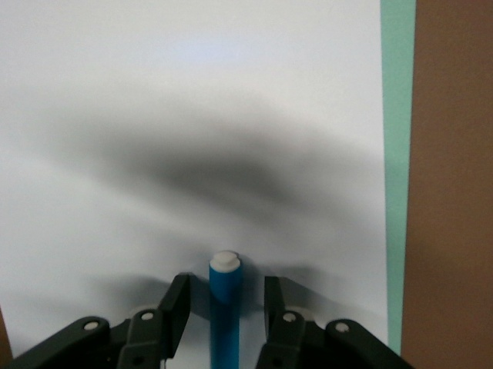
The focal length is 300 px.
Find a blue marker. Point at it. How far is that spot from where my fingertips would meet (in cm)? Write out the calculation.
Where the fingertips would meet: pixel (228, 294), depth ≈ 16.4 cm
Blue marker: pixel (225, 307), depth ≈ 14.6 cm
Forward = object depth − fingertip depth = 14.6 − 16.4 = -1.8 cm
Right of the fingertips ≈ 0.0 cm
Down from the fingertips ≈ 0.0 cm
Total distance = √(forward² + right² + down²) = √((-1.8)² + 0.0² + 0.0²) = 1.8 cm
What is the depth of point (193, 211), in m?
0.153
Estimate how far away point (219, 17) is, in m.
0.135
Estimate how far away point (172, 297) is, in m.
0.134
